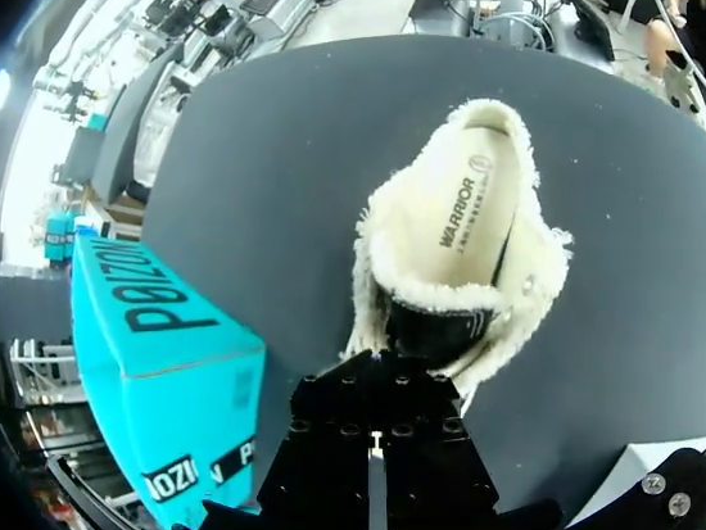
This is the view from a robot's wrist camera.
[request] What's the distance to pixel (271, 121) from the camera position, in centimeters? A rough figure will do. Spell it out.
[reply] twenty-nine centimetres
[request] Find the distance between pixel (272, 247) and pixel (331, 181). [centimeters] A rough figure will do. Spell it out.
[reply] nine centimetres
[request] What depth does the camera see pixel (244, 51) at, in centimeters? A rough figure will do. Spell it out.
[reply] one hundred forty-two centimetres
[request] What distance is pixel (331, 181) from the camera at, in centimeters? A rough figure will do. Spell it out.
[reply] twenty-four centimetres
